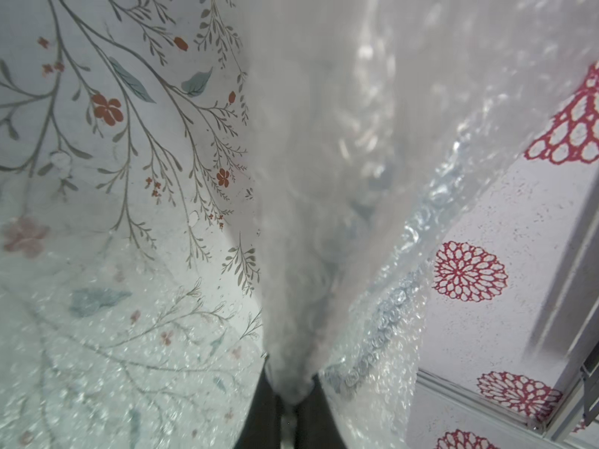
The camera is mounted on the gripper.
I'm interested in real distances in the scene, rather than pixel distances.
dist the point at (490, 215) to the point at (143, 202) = 55 cm
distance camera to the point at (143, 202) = 16 cm
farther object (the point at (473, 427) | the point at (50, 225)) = The point at (473, 427)
